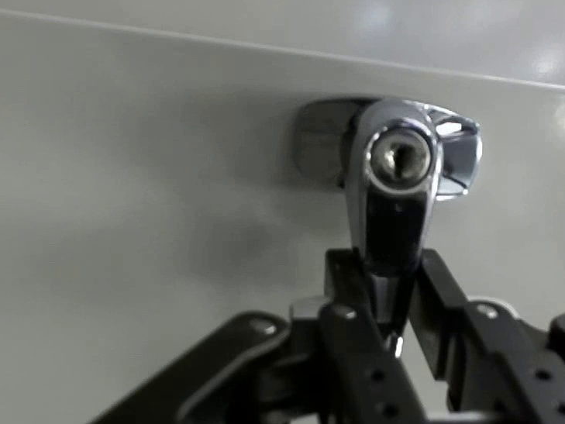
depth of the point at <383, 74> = 200 millimeters
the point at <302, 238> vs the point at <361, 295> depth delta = 77 millimeters
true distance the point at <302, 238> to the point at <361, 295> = 79 millimeters
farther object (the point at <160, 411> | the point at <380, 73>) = the point at <380, 73>
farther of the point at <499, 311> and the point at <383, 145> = the point at <383, 145>
